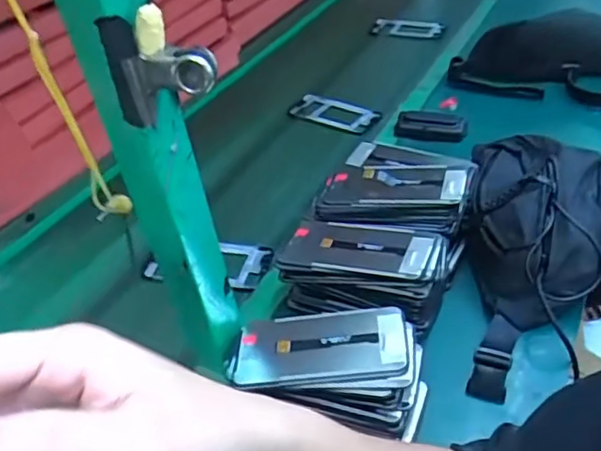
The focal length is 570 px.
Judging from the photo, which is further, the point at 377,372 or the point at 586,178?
the point at 586,178

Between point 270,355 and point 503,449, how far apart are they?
229 millimetres

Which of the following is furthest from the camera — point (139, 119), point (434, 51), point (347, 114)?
point (434, 51)

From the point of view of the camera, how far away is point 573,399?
1.115 feet

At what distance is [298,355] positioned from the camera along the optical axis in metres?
0.523

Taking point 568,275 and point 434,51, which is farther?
point 434,51

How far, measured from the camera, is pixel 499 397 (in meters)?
0.541

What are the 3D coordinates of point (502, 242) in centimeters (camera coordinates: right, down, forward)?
(21.5, 1.8, 60.5)

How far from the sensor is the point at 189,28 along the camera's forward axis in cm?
117.2

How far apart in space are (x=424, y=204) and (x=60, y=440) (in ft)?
1.582

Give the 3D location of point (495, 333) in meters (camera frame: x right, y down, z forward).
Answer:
(0.198, 0.110, 0.572)

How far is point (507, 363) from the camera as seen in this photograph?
1.733 feet

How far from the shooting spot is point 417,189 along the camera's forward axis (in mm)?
632

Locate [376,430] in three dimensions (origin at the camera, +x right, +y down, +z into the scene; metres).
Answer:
(0.066, 0.178, 0.494)

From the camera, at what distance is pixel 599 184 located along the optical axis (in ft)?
2.133

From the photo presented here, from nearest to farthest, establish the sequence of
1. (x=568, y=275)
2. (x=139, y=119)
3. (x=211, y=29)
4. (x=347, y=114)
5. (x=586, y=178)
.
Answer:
(x=139, y=119), (x=568, y=275), (x=586, y=178), (x=347, y=114), (x=211, y=29)

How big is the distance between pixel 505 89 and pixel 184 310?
0.713 m

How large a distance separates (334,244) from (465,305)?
0.154 m

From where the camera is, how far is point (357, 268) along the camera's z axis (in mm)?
573

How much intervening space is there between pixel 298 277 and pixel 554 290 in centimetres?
26.3

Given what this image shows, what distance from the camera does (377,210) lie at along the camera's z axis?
2.083 feet

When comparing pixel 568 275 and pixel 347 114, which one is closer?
pixel 568 275

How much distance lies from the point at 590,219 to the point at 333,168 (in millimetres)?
406
